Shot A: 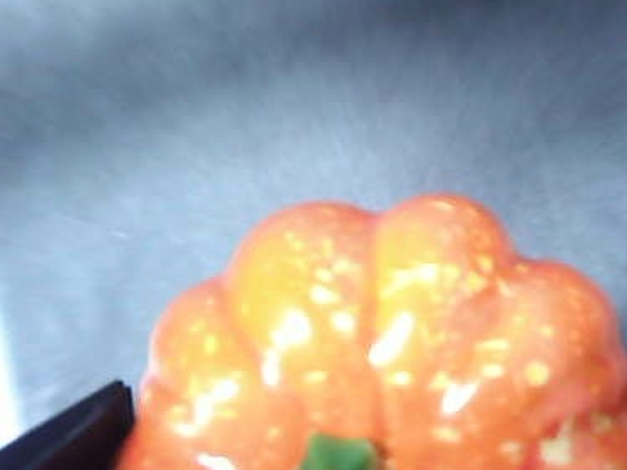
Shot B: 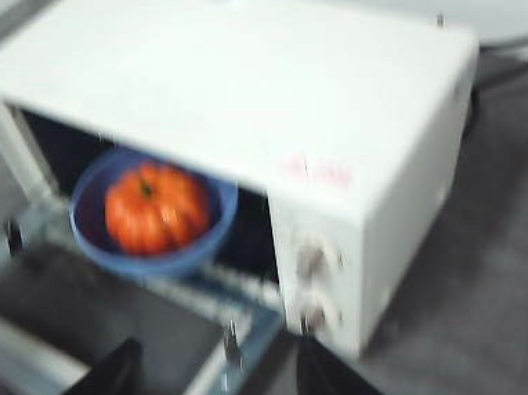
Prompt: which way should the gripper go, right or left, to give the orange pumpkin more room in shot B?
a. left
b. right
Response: b.

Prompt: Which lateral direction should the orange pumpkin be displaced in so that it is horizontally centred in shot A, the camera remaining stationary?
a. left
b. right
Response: a.

